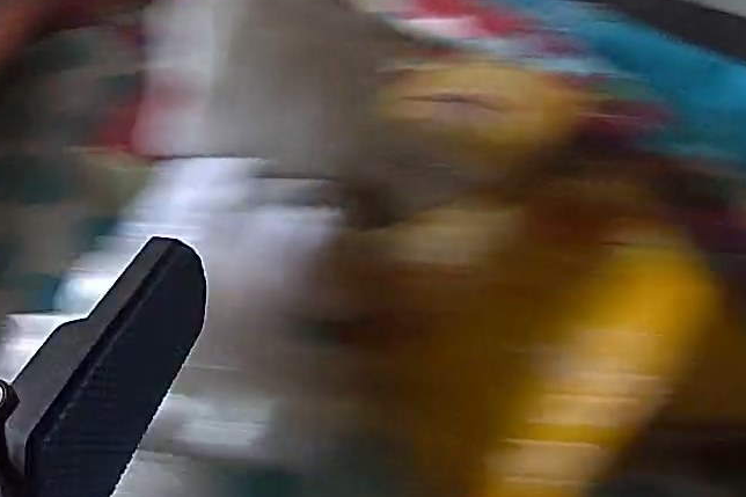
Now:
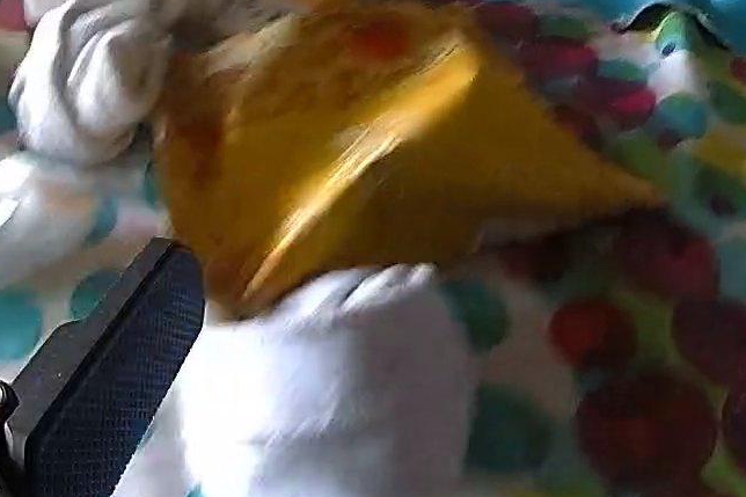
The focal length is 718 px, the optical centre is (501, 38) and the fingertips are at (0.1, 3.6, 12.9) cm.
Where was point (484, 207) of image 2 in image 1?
[685, 428]
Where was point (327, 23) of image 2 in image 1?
[517, 204]
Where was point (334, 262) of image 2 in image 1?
out of view
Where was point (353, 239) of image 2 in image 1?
[584, 484]
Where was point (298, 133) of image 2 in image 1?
[504, 347]
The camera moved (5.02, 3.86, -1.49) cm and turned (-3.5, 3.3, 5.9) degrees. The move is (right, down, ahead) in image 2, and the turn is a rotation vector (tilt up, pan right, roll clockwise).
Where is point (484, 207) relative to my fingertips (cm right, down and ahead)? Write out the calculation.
Same point in image 1: (685, 428)
Lens distortion: too large to triangulate
Depth by eye ~ 17.6 cm
Right of the camera = (x - centre x) * depth / focal length = (484 - 501) * 17.6 / 718 = -0.4 cm
Down from the camera = (y - centre y) * depth / focal length = (207 - 38) * 17.6 / 718 = 4.1 cm
From the fingertips = (right, down, depth) - fingertips = (-0.4, 4.1, 17.6) - (0.1, 3.6, 12.9) = (-0.5, 0.5, 4.7) cm
If I closed now, would that point be between the fingertips? no
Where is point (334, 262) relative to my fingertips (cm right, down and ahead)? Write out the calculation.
Same point in image 1: out of view, so can't triangulate
Depth by eye ~ 14.3 cm
Right of the camera ~ -3.5 cm
Down from the camera ~ 4.7 cm
From the fingertips = (right, down, depth) - fingertips = (-3.5, 4.7, 14.3) - (0.1, 3.6, 12.9) = (-3.6, 1.1, 1.4) cm
If I closed now, would that point be between the fingertips? maybe
